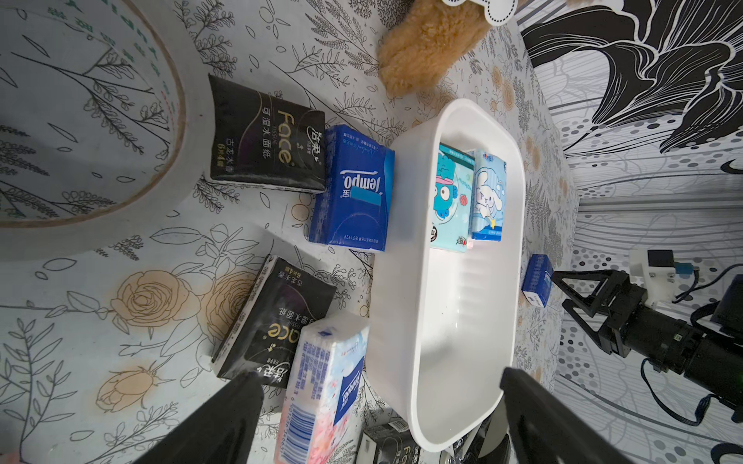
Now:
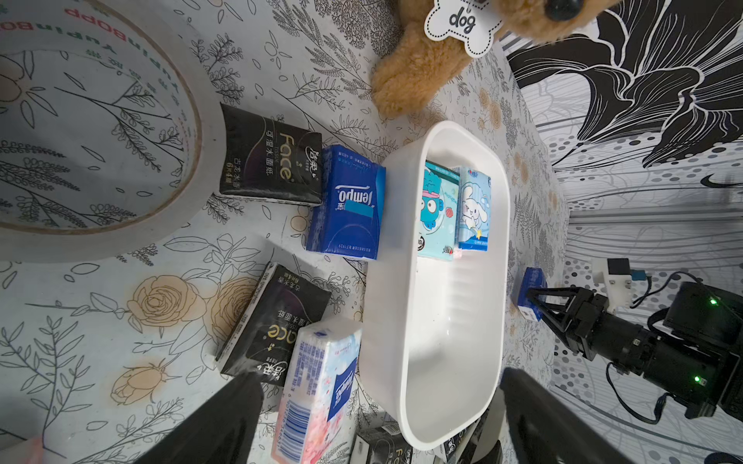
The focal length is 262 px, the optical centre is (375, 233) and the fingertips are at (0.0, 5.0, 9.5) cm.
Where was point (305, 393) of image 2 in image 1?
[309, 397]
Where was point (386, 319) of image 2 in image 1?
[395, 314]
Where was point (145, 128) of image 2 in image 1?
[123, 103]
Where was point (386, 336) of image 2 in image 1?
[396, 332]
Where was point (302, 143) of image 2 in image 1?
[303, 122]
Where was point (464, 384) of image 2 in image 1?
[474, 378]
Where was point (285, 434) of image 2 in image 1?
[288, 439]
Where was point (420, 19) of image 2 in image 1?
out of view
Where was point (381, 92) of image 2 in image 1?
[389, 67]
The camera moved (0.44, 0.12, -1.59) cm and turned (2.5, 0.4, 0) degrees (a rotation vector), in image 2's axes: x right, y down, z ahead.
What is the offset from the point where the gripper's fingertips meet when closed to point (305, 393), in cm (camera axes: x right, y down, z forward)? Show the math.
Match in image 1: (309, 397)
Lens distortion: small
Without the rotation = (309, 397) rotated by (-2.5, -0.4, 0) degrees = (305, 414)
Shift in y = 414 − 393 = 21 px
Pixels from centre = 414 − 233 = 181 px
Depth = (focal length × move down − pixels from centre × move ahead) / shift = (262 × 0.12 − 181 × (-1.59)) / 21 = (31.44 − (-287.79)) / 21 = 319.23 / 21 = 15.2 cm
Right of the camera ≈ -4.1 cm
Down from the camera ≈ 8.7 cm
Offset = (right, down, depth) − fingertips = (-4.1, 8.7, 15.2) − (0.0, 5.0, 9.5) = (-4.1, 3.7, 5.7) cm
Between the fingers? no
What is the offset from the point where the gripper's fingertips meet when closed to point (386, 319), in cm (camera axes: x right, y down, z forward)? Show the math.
Match in image 1: (395, 314)
Lens distortion: small
Without the rotation = (395, 314) rotated by (-2.5, -0.4, 0) degrees = (393, 327)
Shift in y = 327 − 319 = 8 px, too small to triangulate
Estimated depth ≈ 20.0 cm
Right of the camera ≈ 0.8 cm
Down from the camera ≈ 6.2 cm
Offset = (right, down, depth) − fingertips = (0.8, 6.2, 20.0) − (0.0, 5.0, 9.5) = (0.8, 1.2, 10.5) cm
Between the fingers? no
